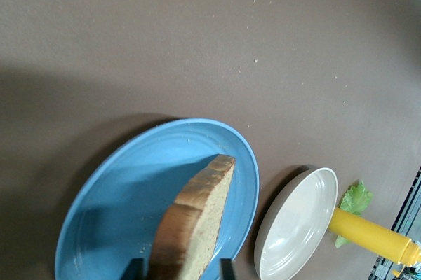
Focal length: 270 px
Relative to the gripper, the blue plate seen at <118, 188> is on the left.
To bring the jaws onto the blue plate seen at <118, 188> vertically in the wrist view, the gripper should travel 45 millimeters up.
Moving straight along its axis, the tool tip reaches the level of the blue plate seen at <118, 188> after 40 millimeters.
